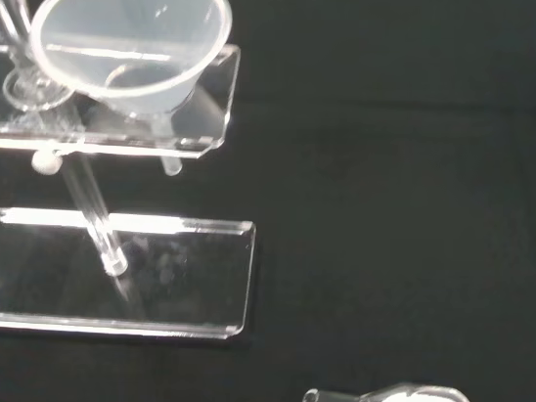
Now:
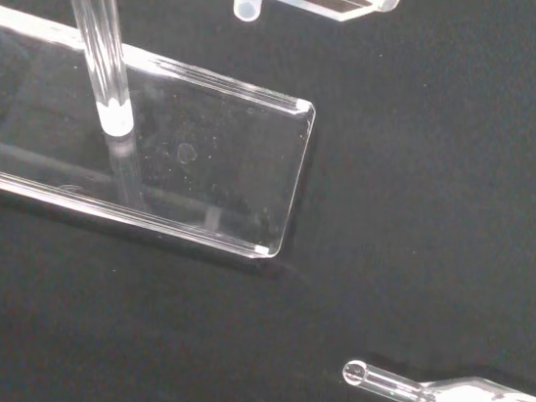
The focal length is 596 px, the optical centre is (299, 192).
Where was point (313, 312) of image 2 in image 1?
[275, 366]
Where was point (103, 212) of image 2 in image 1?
[113, 329]
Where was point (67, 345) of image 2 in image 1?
out of view
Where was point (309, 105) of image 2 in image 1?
[251, 224]
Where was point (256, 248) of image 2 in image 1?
[226, 331]
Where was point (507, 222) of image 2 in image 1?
[410, 273]
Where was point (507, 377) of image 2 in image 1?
[430, 383]
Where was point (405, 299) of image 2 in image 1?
[343, 343]
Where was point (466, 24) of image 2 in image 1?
[356, 146]
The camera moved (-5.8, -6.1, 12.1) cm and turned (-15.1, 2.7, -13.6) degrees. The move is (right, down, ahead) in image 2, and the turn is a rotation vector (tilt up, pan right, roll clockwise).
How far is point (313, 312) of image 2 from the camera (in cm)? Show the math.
In image 1: (275, 366)
Lens distortion: small
Corrected for the turn = (275, 366) rotated by (15.1, -2.7, 13.6) degrees = (228, 193)
Shift in y = 193 − 312 = -119 px
Pixels from centre = 193 − 192 = 1 px
Depth = (focal length × move down − pixels from centre × move ahead) / shift = (596 × (-6.1) − 1 × 12.1) / (-119) = (-3635.6 − 12.1) / (-119) = -3647.7 / (-119) = 30.7 cm
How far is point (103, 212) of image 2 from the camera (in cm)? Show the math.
In image 1: (113, 329)
Lens distortion: small
Corrected for the turn = (113, 329) rotated by (15.1, -2.7, 13.6) degrees = (76, 121)
Shift in y = 121 − 212 = -91 px
Pixels from centre = 121 − 192 = -71 px
Depth = (focal length × move down − pixels from centre × move ahead) / shift = (596 × (-6.1) − (-71) × 12.1) / (-91) = (-3635.6 − (-859.1)) / (-91) = -2776.5 / (-91) = 30.5 cm
